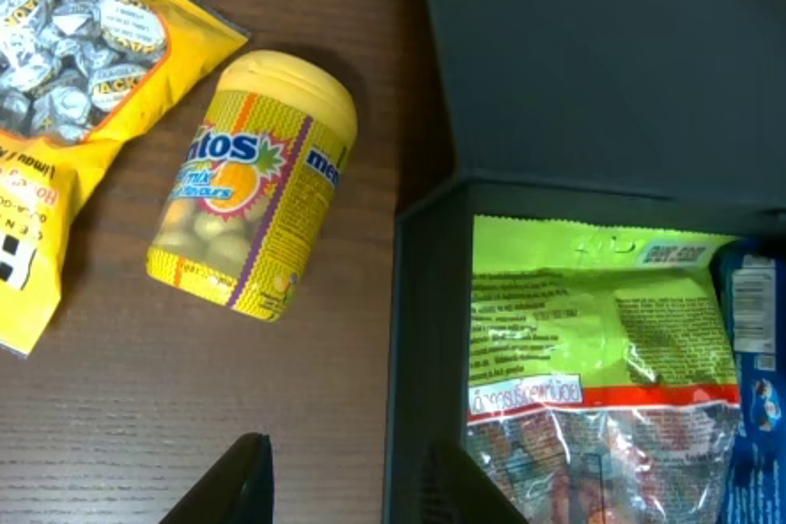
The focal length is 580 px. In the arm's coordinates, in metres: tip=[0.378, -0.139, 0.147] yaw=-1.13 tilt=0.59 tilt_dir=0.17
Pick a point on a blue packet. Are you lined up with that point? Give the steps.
Blue packet: at (785, 523)
Where the gripper would land: (273, 378)
Error right in the picture ≈ 0.202 m
Error up in the picture ≈ -0.054 m
Picture right, in the arm's axes = (cos(yaw), sin(yaw)) = (cos(-1.13), sin(-1.13)) = (0.427, -0.904)
Picture up, in the arm's axes = (-sin(yaw), cos(yaw)) = (0.904, 0.427)
Move = error right × picture right + error up × picture up = 0.202 × (0.427, -0.904) + (-0.054) × (0.904, 0.427) = (0.037, -0.206) m
Goal = tip + move = (0.378, -0.139) + (0.037, -0.206) = (0.415, -0.345) m
Length of the move = √(0.037² + (-0.206)²) = 0.209 m
Lined up (within 0.02 m)? 0.209 ≥ 0.02, so no
